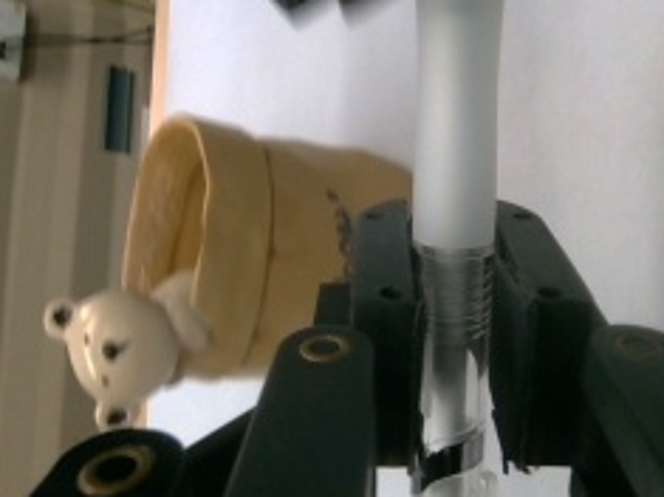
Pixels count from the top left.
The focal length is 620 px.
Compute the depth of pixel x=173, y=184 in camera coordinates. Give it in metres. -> 0.210 metres
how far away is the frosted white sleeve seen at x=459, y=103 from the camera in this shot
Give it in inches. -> 2.9 inches
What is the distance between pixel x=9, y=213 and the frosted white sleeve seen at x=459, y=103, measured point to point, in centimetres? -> 147.4 centimetres
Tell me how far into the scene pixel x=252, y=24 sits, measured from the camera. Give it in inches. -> 13.1 inches
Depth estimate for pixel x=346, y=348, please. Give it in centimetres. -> 7.2 centimetres
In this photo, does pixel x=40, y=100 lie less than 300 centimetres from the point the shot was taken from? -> yes
